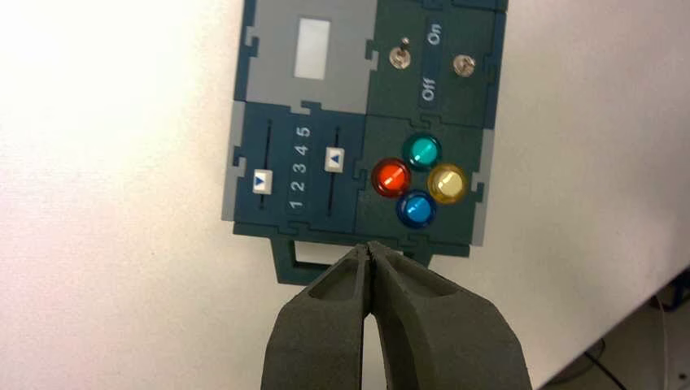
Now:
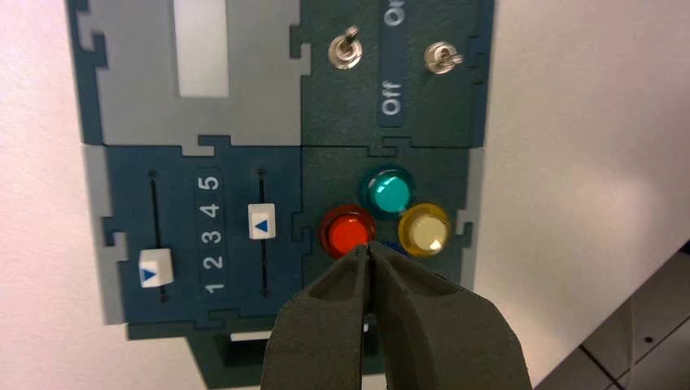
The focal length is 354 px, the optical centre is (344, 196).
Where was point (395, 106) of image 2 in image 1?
[430, 95]
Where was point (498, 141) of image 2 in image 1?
[516, 148]
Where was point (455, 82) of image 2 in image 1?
[474, 83]
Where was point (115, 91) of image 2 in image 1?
[257, 70]
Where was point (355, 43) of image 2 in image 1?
[407, 52]
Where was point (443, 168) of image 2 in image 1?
[463, 140]
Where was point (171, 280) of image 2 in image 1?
[269, 192]
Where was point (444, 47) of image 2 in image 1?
[466, 59]
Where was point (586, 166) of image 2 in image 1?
[594, 176]
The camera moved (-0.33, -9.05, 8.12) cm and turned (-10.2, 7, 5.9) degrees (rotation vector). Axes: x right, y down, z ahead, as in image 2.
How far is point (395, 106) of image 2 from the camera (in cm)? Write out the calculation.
Match in image 1: (430, 95)
Lens distortion: small
Without the rotation = (430, 95) rotated by (10.2, -7, -5.9) degrees = (375, 19)
Disparity in y = 19 − 106 = -87 px
Pixels from centre = 19 − 196 = -177 px
Depth = (focal length × move down − pixels from centre × move ahead) ÷ disparity = (354 × (-9.05) − (-177) × 8.12) ÷ (-87) = (-3203.7 − (-1437.24)) ÷ (-87) = -1766.46 ÷ (-87) = 20.3 cm
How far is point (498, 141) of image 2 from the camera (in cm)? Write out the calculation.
Match in image 1: (516, 148)
Lens distortion: small
Without the rotation = (516, 148) rotated by (10.2, -7, -5.9) degrees = (463, 70)
Disparity in y = 70 − 141 = -71 px
Pixels from centre = 70 − 196 = -126 px
Depth = (focal length × move down − pixels from centre × move ahead) ÷ disparity = (354 × (-9.05) − (-126) × 8.12) ÷ (-71) = (-3203.7 − (-1023.12)) ÷ (-71) = -2180.58 ÷ (-71) = 30.7 cm
